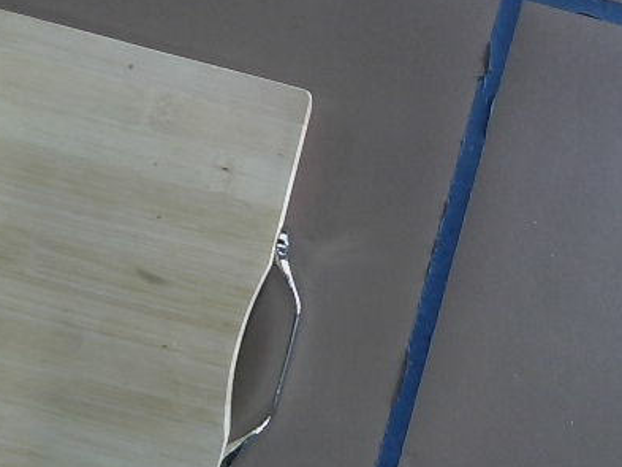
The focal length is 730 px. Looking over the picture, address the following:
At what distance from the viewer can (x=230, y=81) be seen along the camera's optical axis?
331 millimetres

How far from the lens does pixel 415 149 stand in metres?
0.340

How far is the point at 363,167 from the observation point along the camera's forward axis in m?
0.341

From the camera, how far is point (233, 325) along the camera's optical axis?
0.333 m

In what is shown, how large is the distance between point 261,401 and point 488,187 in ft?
0.480

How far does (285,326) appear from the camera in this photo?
34.5 cm

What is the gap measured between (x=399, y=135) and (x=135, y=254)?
13.2 centimetres

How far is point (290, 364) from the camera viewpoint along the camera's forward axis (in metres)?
0.347

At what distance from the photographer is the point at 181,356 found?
334 mm

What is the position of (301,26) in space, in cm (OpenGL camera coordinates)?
(-0.4, 9.7, -34.0)

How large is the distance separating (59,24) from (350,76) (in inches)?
5.37

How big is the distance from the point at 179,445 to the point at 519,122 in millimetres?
215

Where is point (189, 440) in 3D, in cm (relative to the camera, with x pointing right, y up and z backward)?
(-5.4, -9.3, -33.5)

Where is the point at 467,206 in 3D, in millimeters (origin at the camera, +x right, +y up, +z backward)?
(74, 13, -340)

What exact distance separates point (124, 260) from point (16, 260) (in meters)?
0.047

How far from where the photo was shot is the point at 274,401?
0.347 meters

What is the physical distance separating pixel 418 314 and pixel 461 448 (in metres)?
0.067

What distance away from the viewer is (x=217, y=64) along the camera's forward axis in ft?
1.123
